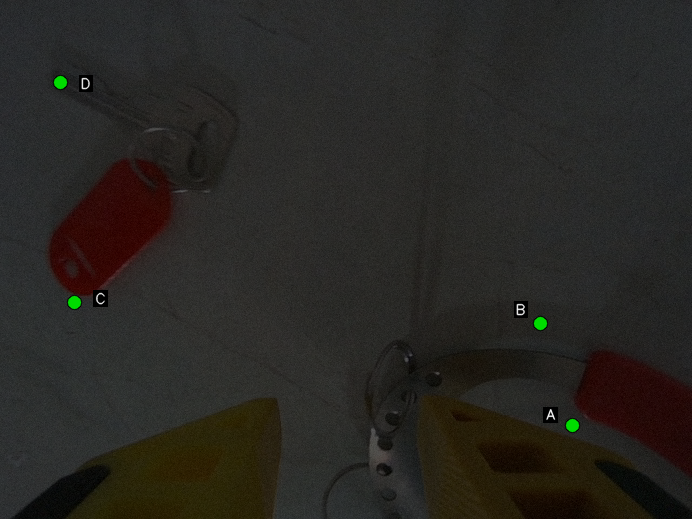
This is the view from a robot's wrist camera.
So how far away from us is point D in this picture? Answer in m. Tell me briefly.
The camera is 0.112 m from point D.
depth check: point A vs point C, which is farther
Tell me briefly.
My answer is point C.
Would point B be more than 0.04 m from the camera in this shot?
yes
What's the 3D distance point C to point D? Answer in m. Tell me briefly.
Approximately 0.063 m.
